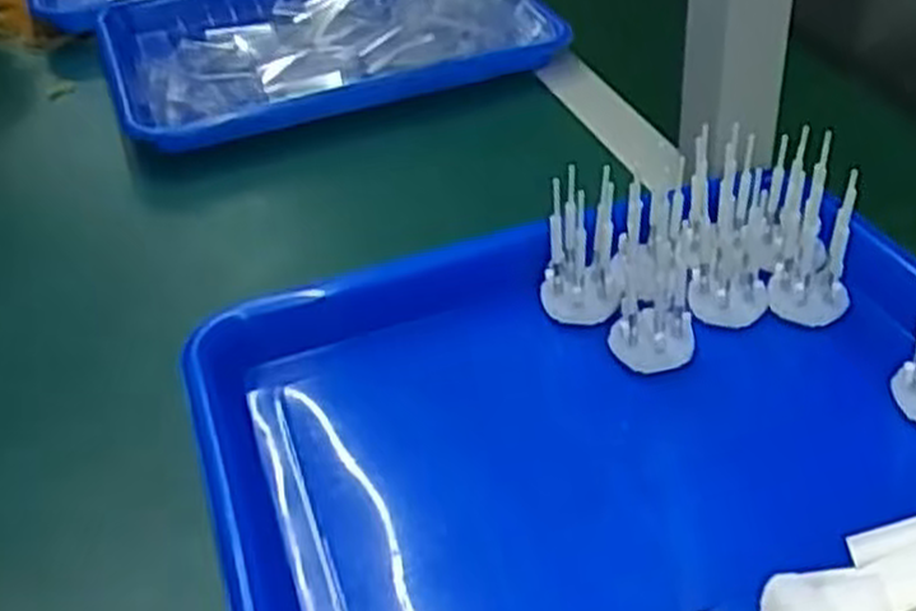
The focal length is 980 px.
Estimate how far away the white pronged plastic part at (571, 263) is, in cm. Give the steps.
Edges: (574, 166), (573, 325)
Real size ≈ 7.6 cm
Size in the image = √((574 − 573)² + (325 − 166)²) = 159 px
Distance from the camera = focal length × real size ÷ size in the image = 980 × 7.6 ÷ 159 = 46.8 cm
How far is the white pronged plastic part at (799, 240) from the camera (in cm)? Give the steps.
Edges: (825, 131), (811, 328)
Real size ≈ 9.7 cm
Size in the image = √((825 − 811)² + (328 − 131)²) = 197 px
Distance from the camera = focal length × real size ÷ size in the image = 980 × 9.7 ÷ 197 = 48.3 cm
